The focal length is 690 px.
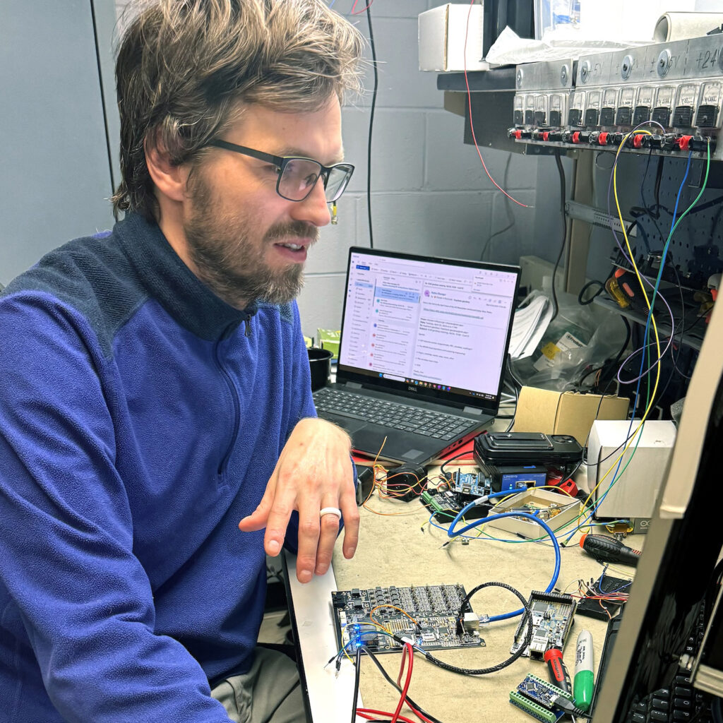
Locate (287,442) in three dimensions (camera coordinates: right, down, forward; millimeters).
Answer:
(-112, 121, 1041)

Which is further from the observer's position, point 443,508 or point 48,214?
point 48,214

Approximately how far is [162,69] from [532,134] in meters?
0.68

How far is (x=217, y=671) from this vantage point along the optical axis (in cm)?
93

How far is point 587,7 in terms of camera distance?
4.09 feet

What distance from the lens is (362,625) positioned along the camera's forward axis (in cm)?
86

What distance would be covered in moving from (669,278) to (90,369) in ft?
3.37

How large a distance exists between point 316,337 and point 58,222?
791 millimetres

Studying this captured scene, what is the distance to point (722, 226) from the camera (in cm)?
123

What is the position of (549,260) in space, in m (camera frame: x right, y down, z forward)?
(0.57, -0.31, 2.10)

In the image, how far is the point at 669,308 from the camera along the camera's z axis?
3.95ft

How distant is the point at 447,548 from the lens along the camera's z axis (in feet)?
3.48

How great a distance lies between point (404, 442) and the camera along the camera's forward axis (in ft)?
4.52

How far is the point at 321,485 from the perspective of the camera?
92 centimetres

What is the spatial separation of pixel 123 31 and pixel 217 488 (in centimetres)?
64

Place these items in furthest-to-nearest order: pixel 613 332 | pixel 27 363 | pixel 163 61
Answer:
pixel 613 332 → pixel 163 61 → pixel 27 363

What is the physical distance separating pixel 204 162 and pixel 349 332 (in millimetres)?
764

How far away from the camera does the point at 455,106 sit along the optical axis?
187 cm

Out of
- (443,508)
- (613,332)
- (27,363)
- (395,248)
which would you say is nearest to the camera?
(27,363)

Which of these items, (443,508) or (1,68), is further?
(1,68)

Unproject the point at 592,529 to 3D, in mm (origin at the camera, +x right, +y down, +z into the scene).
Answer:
(365, 266, 1096)

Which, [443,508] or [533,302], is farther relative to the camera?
[533,302]

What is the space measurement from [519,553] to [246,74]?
2.52ft
